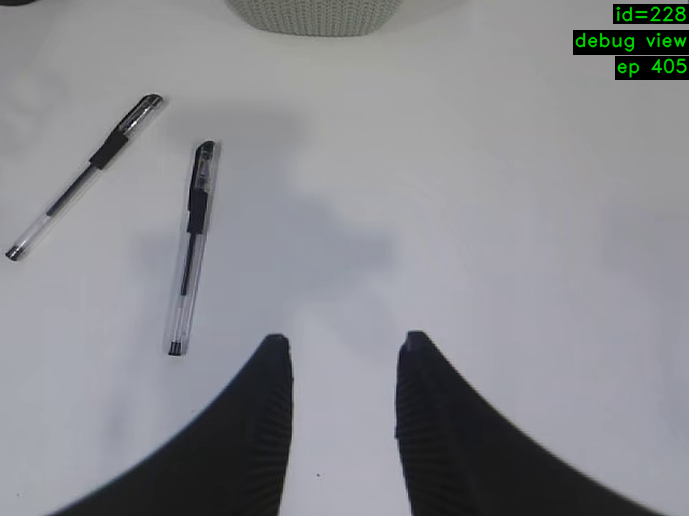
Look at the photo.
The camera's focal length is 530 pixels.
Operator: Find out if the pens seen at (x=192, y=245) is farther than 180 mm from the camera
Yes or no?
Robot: Yes.
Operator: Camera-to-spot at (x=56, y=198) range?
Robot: 372 mm.
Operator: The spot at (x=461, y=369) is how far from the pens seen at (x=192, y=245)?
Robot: 200 mm.
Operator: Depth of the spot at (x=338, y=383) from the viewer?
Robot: 348 mm.
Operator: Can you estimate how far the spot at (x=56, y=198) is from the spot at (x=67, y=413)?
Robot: 145 mm.
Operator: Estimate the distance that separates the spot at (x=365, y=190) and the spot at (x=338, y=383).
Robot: 135 mm.
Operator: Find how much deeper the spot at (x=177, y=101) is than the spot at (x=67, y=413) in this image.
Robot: 53 mm.
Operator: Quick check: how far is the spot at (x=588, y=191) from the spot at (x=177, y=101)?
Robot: 308 mm.
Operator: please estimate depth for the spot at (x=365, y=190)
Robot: 380 mm.
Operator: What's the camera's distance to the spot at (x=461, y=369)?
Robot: 353 mm.
